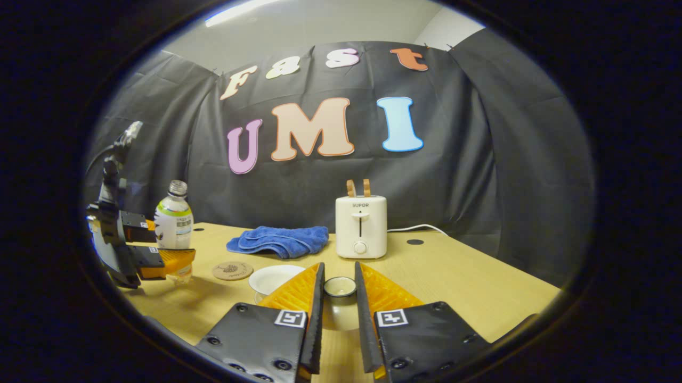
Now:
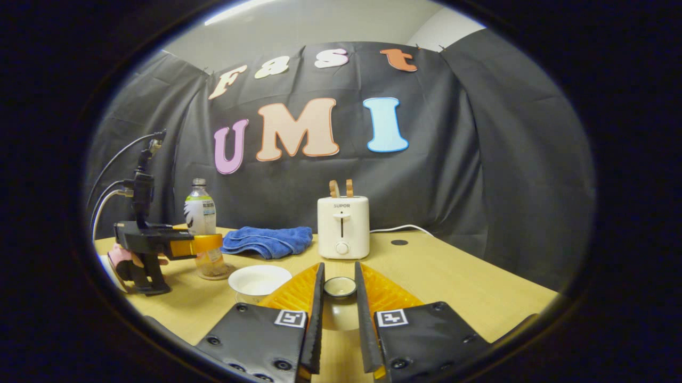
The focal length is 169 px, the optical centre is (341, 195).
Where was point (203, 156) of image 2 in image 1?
[216, 156]
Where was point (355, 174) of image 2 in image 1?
[371, 173]
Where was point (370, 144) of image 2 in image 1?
[385, 144]
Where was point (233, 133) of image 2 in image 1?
[246, 133]
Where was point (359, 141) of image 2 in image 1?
[374, 140]
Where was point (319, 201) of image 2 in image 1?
[338, 200]
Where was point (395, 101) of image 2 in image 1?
[408, 100]
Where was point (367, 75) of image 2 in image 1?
[379, 75]
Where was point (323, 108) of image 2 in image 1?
[337, 108]
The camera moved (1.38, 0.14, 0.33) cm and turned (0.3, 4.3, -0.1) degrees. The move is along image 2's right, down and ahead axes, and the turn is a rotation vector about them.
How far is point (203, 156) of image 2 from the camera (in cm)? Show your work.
Match in image 1: (216, 156)
Lens distortion: too large to triangulate
Depth by eye ≈ 80.8 cm
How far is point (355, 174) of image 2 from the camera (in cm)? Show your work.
Match in image 1: (371, 173)
Lens distortion: small
Without the rotation = (371, 173) rotated by (-0.3, -4.3, 0.1) degrees = (358, 174)
Shift in x = 358 - 355 = 3 px, too small to triangulate
Depth by eye ≈ 75.0 cm
